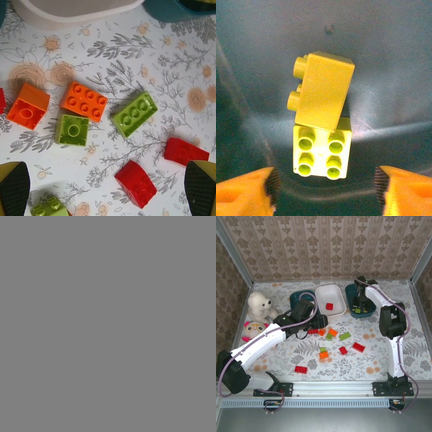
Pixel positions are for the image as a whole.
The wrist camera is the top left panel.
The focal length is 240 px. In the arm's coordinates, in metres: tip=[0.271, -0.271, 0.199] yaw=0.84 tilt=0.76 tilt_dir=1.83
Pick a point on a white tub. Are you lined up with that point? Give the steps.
White tub: pixel (88, 0)
Spot straight below the gripper: (28, 143)
Gap right in the picture ≈ 0.068 m
Gap up in the picture ≈ 0.178 m
Picture right, in the arm's axes = (cos(yaw), sin(yaw)) = (cos(0.84), sin(0.84)) = (0.667, 0.745)
Picture up, in the arm's axes = (-sin(yaw), cos(yaw)) = (-0.745, 0.667)
Move = gap right × picture right + gap up × picture up = 0.068 × (0.667, 0.745) + 0.178 × (-0.745, 0.667) = (-0.087, 0.169) m
Target = tip + move = (0.271, -0.271) + (-0.087, 0.169) = (0.184, -0.102) m
Distance to move = √((-0.087)² + 0.169²) = 0.190 m
Lined up (within 0.02 m)? 0.190 ≥ 0.02, so no
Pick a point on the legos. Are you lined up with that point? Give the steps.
Legos: pixel (84, 101)
Spot straight below the gripper: (28, 143)
Gap right in the picture ≈ 0.057 m
Gap up in the picture ≈ 0.046 m
Picture right, in the arm's axes = (cos(yaw), sin(yaw)) = (cos(0.84), sin(0.84)) = (0.667, 0.745)
Picture up, in the arm's axes = (-sin(yaw), cos(yaw)) = (-0.745, 0.667)
Move = gap right × picture right + gap up × picture up = 0.057 × (0.667, 0.745) + 0.046 × (-0.745, 0.667) = (0.004, 0.073) m
Target = tip + move = (0.271, -0.271) + (0.004, 0.073) = (0.275, -0.198) m
Distance to move = √(0.004² + 0.073²) = 0.073 m
Lined up (within 0.02 m)? 0.073 ≥ 0.02, so no
